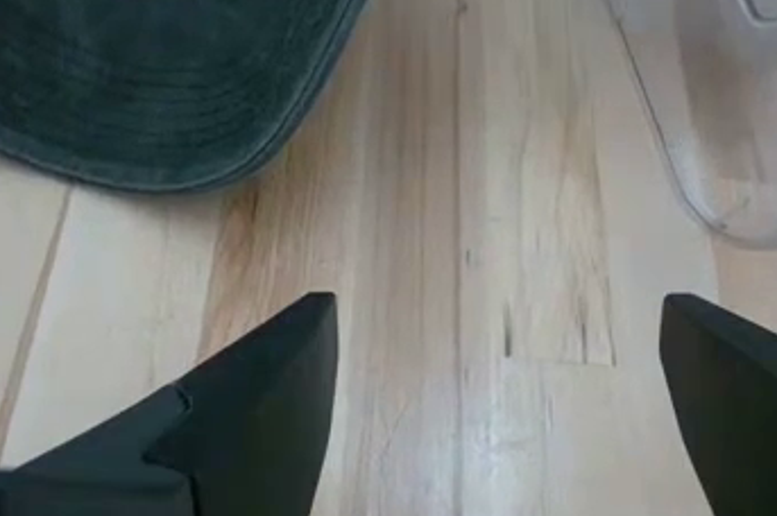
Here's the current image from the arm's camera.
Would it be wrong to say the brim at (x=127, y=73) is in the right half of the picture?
yes
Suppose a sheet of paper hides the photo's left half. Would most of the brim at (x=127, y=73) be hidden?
yes
